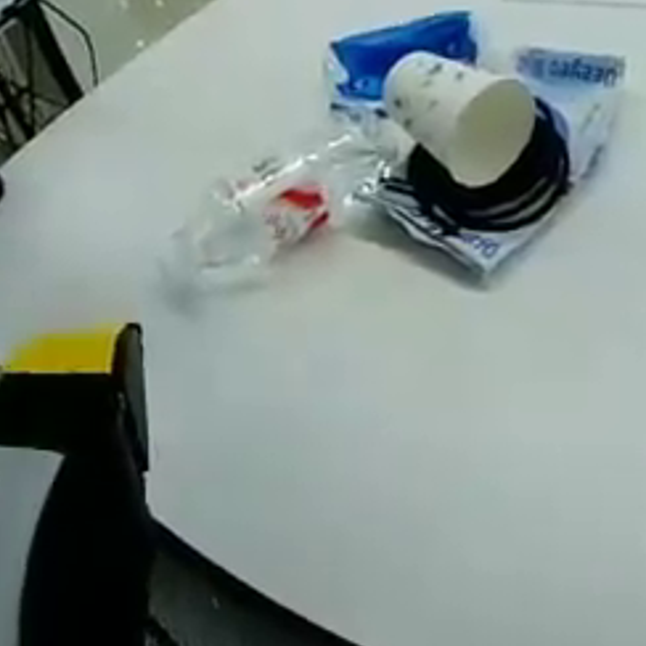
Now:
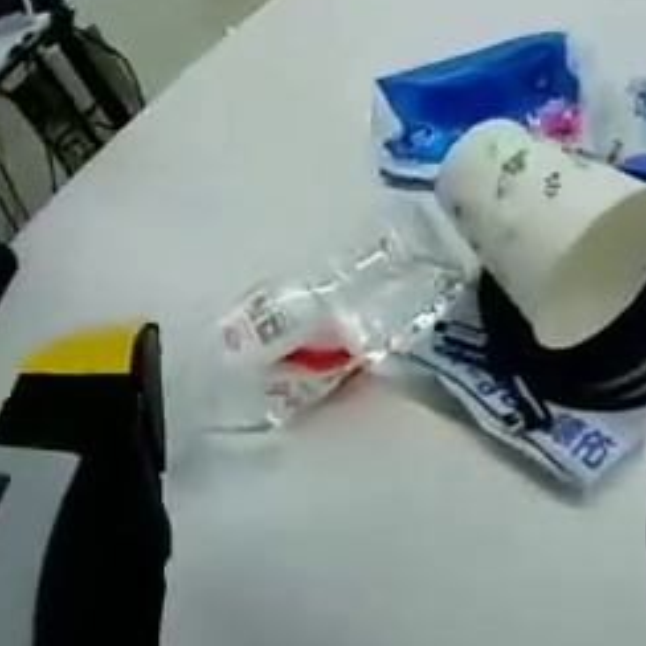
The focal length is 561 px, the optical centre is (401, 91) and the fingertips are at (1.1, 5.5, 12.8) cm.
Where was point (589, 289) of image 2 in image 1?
[485, 149]
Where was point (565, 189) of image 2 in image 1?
[465, 78]
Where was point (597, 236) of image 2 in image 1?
[486, 104]
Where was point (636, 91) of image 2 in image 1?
[518, 56]
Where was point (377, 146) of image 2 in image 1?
[329, 88]
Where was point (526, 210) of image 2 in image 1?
[442, 90]
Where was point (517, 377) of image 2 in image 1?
[436, 206]
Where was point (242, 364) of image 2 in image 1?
[245, 204]
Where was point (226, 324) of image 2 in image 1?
[234, 178]
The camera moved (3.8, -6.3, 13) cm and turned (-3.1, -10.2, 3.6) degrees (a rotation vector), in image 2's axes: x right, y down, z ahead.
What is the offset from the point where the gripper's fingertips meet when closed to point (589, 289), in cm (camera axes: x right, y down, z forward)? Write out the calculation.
Same point in image 1: (485, 149)
Lens distortion: too large to triangulate
Depth ≈ 18.3 cm
Right of the camera ≈ 6.7 cm
Down from the camera ≈ 7.1 cm
From the fingertips = (right, down, depth) - fingertips = (6.7, 7.1, 18.3) - (1.1, 5.5, 12.8) = (5.6, 1.6, 5.5) cm
Between the fingers? no
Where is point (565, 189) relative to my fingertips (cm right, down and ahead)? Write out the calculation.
Same point in image 1: (465, 78)
Lens distortion: small
Corrected for the turn = (465, 78) rotated by (3.1, 10.2, -3.6) degrees = (568, 39)
Shift in y = 39 - 189 = -150 px
Pixels from centre = 39 - 91 = -52 px
Depth = (focal length * move down - pixels from centre * move ahead) / shift = (561 * (-6.3) - (-52) * 13) / (-150) = (-3534.3 - (-676)) / (-150) = -2858.3 / (-150) = 19.1 cm
Right of the camera ≈ 5.8 cm
Down from the camera ≈ 3.5 cm
From the fingertips = (right, down, depth) - fingertips = (5.8, 3.5, 19.1) - (1.1, 5.5, 12.8) = (4.7, -2.0, 6.3) cm
Between the fingers? no
